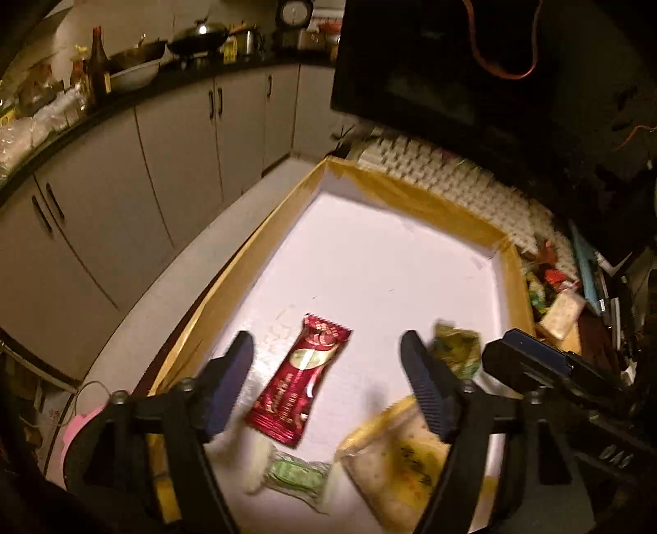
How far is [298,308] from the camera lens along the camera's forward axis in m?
0.183

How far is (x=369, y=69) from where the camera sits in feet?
0.900

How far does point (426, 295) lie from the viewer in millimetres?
210

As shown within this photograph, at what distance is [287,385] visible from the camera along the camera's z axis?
137 millimetres

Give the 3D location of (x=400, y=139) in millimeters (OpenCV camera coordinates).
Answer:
(109, -192, 322)

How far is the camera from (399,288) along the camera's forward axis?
0.689ft

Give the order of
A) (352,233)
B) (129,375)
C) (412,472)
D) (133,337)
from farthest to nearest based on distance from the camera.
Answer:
1. (133,337)
2. (129,375)
3. (352,233)
4. (412,472)

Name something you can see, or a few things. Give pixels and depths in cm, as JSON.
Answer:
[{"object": "small green-wrapped sweet", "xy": [296, 479], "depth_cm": 9.5}, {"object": "yellow cracker pack", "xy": [403, 464], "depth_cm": 10.4}, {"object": "shallow tray", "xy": [411, 197], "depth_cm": 25.4}, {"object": "red snack bar", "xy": [300, 386], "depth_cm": 13.8}]

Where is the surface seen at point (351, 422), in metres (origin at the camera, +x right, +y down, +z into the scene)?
(0.016, 0.094, 0.137)

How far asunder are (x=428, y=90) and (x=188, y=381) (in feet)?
1.332

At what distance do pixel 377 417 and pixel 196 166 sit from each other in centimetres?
108.9

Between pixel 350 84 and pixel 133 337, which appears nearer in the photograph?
pixel 350 84

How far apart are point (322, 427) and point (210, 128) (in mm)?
1107

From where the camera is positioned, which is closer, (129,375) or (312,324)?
(312,324)

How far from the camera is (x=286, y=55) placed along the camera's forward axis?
1092mm

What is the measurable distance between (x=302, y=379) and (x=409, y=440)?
7.4cm

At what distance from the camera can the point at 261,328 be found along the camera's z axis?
16.7 centimetres

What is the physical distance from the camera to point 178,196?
2.869 feet
